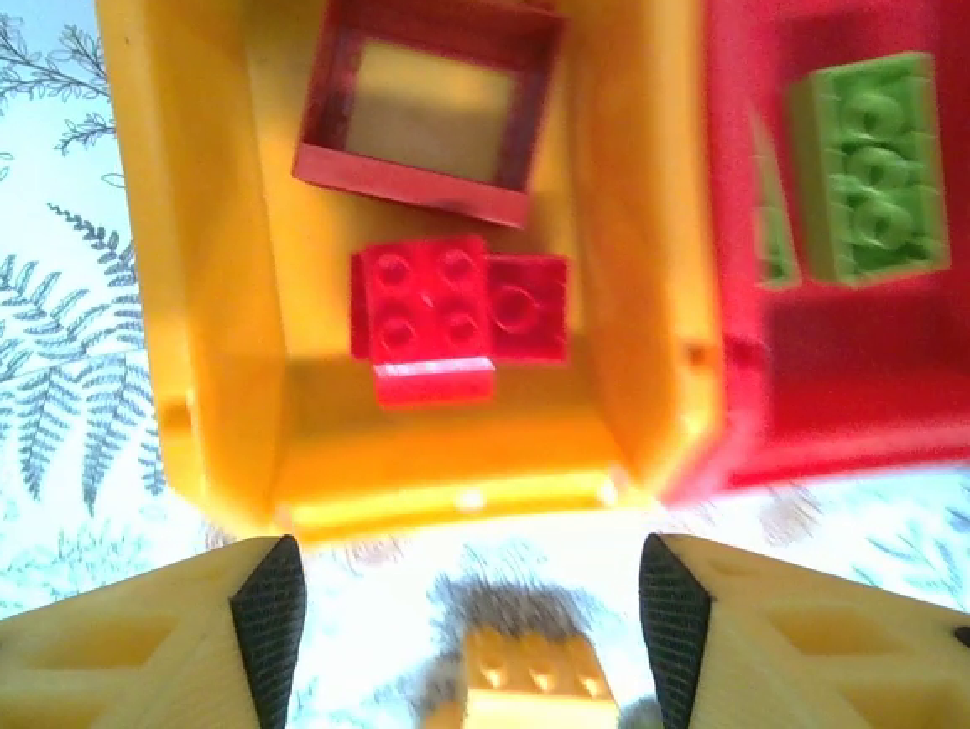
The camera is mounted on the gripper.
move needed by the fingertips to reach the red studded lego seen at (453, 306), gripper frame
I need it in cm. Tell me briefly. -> 0.3 centimetres left, 0.2 centimetres up and 8.7 centimetres forward.
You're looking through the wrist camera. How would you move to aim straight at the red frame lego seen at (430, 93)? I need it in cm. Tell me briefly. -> About 1.1 centimetres left and 4.8 centimetres up.
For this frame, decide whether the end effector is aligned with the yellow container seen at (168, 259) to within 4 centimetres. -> No
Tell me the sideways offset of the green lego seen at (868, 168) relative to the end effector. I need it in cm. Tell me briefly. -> Should be 12.2 centimetres right.
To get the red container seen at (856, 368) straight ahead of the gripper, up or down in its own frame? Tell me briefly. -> Move down.
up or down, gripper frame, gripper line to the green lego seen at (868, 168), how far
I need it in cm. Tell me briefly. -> You need 2.9 centimetres up.
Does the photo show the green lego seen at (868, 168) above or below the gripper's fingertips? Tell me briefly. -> The green lego seen at (868, 168) appears above the gripper's fingertips in the photo.
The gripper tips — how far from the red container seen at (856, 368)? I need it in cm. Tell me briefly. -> Distance is 18.8 centimetres.
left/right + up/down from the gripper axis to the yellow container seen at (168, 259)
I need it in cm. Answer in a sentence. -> It's 6.1 centimetres left and 2.6 centimetres up in the gripper's frame.
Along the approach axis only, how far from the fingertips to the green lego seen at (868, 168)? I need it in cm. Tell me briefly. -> Approx. 12.9 centimetres.
